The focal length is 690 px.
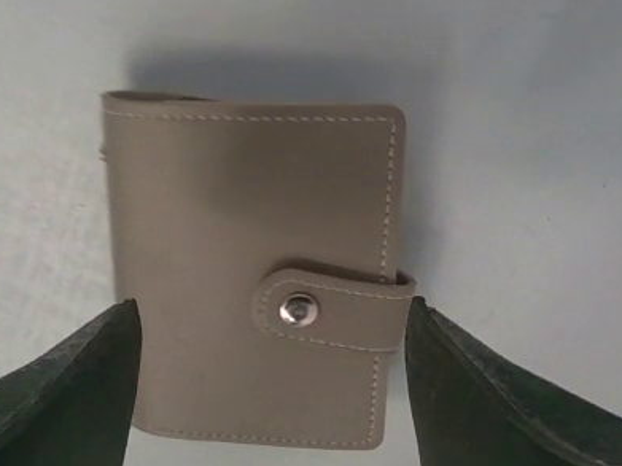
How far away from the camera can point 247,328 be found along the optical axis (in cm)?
18.9

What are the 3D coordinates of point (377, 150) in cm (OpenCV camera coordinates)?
(1.6, -2.0, 16.4)

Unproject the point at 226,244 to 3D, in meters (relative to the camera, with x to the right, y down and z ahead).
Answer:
(-0.022, 0.003, 0.179)

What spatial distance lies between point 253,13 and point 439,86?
1.97 inches

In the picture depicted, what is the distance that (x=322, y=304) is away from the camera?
0.590 ft

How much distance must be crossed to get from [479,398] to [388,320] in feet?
0.281

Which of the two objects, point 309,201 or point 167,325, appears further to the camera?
point 167,325

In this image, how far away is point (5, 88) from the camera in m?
0.182

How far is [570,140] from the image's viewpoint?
17.9 cm

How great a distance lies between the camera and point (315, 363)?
191 millimetres

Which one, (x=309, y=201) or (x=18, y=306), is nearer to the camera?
(x=309, y=201)

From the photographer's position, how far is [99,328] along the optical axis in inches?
4.83

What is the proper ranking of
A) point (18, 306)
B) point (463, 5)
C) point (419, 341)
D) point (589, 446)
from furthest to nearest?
point (18, 306) → point (463, 5) → point (419, 341) → point (589, 446)

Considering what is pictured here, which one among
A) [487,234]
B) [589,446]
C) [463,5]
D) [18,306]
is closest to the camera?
[589,446]

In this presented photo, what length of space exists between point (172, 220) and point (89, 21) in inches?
2.16

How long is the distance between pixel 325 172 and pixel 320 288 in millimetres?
31

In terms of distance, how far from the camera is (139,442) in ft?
0.770

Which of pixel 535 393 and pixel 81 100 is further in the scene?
pixel 81 100

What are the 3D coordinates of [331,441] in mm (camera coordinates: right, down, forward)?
(6, 62, 203)

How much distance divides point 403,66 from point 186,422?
0.122m

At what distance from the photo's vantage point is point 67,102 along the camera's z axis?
0.182m

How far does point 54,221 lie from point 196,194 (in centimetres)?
5.3

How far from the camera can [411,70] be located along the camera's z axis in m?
0.174
